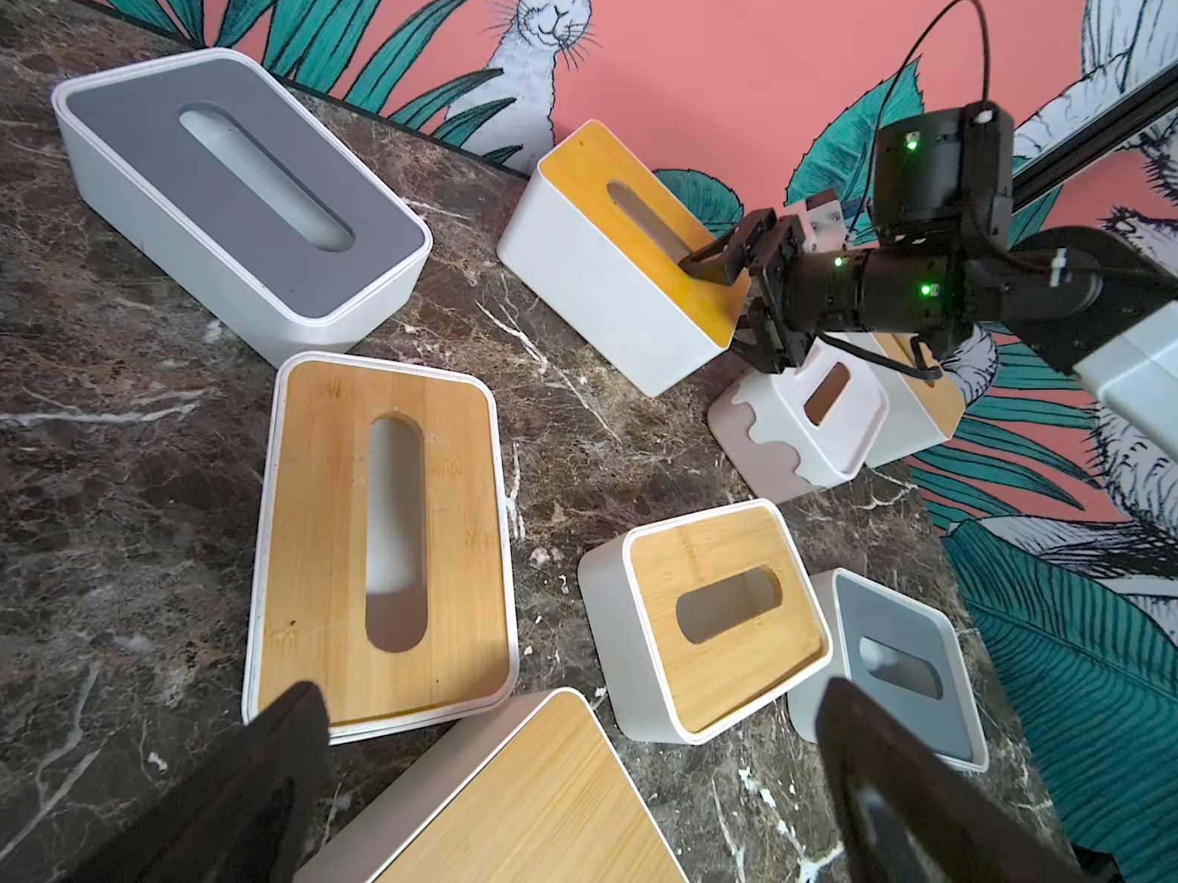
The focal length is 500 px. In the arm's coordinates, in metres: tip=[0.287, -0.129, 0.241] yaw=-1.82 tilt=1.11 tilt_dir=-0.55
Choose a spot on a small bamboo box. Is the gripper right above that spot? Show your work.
Small bamboo box: at (381, 613)
Where the gripper would land: (365, 734)
Error right in the picture ≈ -0.001 m
Error up in the picture ≈ 0.048 m
Picture right, in the arm's axes = (cos(yaw), sin(yaw)) = (cos(-1.82), sin(-1.82)) = (-0.247, -0.969)
Picture up, in the arm's axes = (-sin(yaw), cos(yaw)) = (0.969, -0.247)
Move = error right × picture right + error up × picture up = -0.001 × (-0.247, -0.969) + 0.048 × (0.969, -0.247) = (0.047, -0.011) m
New position = tip + move = (0.287, -0.129) + (0.047, -0.011) = (0.334, -0.140) m
Length of the move = √(0.047² + (-0.011)²) = 0.048 m
Lined up (within 0.02 m)? 0.048 ≥ 0.02, so no
